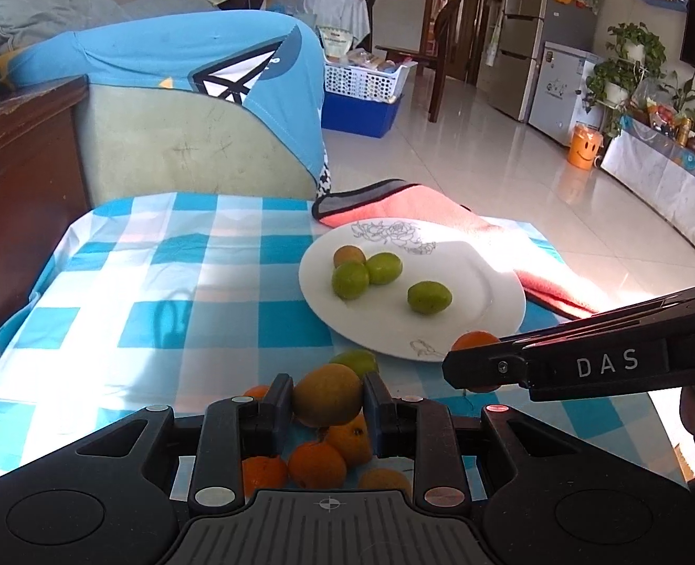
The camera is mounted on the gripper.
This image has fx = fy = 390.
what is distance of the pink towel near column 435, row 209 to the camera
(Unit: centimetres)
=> 44.4 cm
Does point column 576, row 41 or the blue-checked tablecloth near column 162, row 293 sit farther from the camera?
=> point column 576, row 41
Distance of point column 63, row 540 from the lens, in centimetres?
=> 3.7 cm
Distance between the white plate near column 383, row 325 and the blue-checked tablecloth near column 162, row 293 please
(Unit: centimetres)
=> 19.3 cm
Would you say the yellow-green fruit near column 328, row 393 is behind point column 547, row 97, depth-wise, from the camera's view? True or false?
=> false
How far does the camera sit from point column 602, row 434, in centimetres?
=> 24.3 cm
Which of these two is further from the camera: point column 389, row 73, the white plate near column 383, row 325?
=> point column 389, row 73
